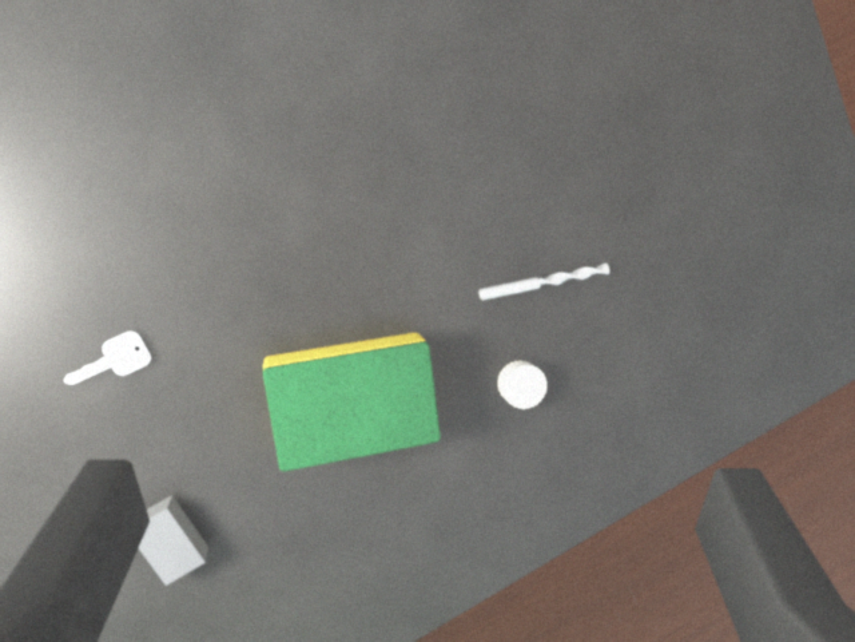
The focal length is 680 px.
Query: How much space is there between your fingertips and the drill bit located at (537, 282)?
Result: 34.2 cm.
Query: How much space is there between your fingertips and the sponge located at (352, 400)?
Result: 29.3 cm.
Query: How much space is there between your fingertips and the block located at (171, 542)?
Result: 35.3 cm.
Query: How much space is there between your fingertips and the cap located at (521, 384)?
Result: 33.8 cm.
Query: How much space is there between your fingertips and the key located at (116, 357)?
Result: 34.4 cm.
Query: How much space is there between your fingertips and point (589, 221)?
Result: 36.9 cm.
